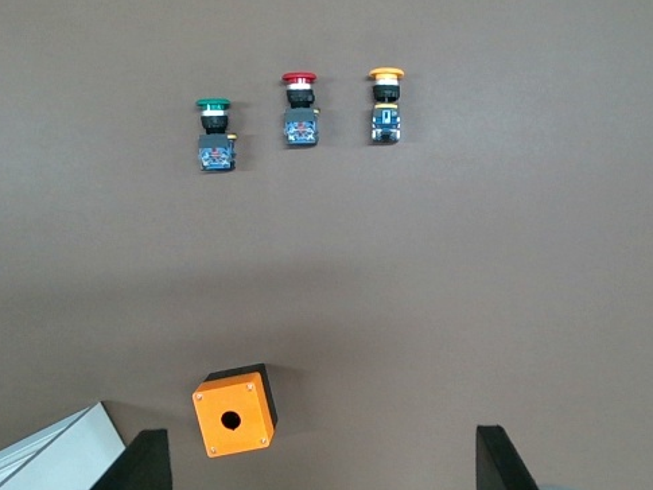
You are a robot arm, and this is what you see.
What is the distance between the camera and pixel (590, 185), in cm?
The distance between the camera and pixel (590, 185) comes out to 59.2cm.

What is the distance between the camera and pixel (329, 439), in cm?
The distance between the camera and pixel (329, 439) comes out to 65.3cm.

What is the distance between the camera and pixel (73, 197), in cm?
The distance between the camera and pixel (73, 197) comes out to 63.8cm.

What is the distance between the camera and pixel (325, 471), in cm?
The distance between the camera and pixel (325, 471) comes out to 65.9cm.

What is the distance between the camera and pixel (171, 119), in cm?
The distance between the camera and pixel (171, 119) comes out to 61.9cm.

